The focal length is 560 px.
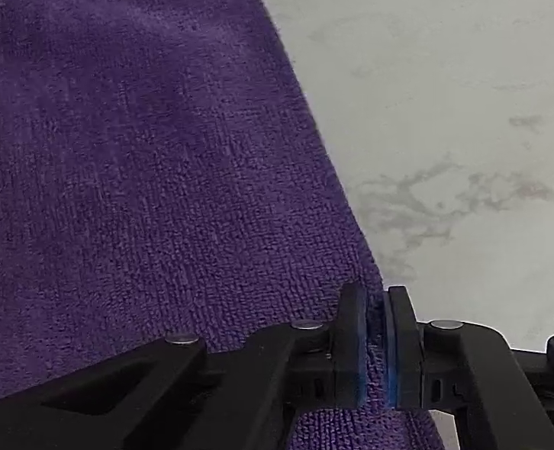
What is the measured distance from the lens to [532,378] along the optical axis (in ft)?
0.263

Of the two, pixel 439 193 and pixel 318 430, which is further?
pixel 439 193

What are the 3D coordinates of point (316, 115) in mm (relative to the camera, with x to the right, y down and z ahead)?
(14, -39, 200)

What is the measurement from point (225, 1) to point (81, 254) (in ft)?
0.382

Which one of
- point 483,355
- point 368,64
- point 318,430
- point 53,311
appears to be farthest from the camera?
point 368,64

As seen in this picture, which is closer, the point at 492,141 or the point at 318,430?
the point at 318,430

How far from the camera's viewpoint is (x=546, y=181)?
0.187m

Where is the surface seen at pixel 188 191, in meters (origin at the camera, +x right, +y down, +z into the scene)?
(-0.029, -0.011, 0.181)

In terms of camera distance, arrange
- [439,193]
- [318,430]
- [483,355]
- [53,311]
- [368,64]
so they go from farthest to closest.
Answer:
[368,64], [439,193], [53,311], [318,430], [483,355]

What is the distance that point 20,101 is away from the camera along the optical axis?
19.8 centimetres

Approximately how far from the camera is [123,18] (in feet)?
0.703

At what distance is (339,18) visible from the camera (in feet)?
0.721

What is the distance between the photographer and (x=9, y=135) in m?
0.192

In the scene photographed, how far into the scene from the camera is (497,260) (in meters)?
0.176

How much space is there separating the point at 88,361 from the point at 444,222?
0.121 metres

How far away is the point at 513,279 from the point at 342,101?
0.088 meters

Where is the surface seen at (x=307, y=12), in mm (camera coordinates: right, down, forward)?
(11, -87, 221)

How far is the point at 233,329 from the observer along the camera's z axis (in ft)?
0.532

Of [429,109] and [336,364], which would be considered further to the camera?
[429,109]

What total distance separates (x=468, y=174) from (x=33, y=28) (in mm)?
183

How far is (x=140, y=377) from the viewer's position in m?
0.084

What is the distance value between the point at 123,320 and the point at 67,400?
3.55 inches

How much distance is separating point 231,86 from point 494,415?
0.521 ft
